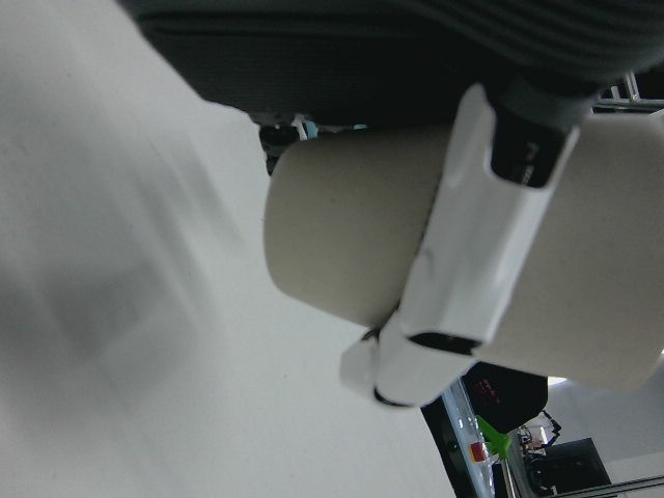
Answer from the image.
Estimate the true distance between the spot at x=553, y=254 and the spot at x=215, y=343.
a: 43 centimetres b: 88 centimetres c: 182 centimetres d: 21 centimetres
d

What distance separates the spot at x=434, y=127 from the spot at x=521, y=115?
a: 6 centimetres b: 4 centimetres c: 10 centimetres d: 2 centimetres
b

What's the range from the camera to the spot at x=62, y=469?
a: 16 centimetres b: 7 centimetres
a

I'd like to know the distance between the spot at x=504, y=164 and the spot at x=62, y=469.
a: 37 centimetres b: 80 centimetres c: 173 centimetres d: 17 centimetres
d

If I'm looking through this camera, how far away is the spot at x=521, y=115?
a: 7 centimetres b: 4 centimetres
a

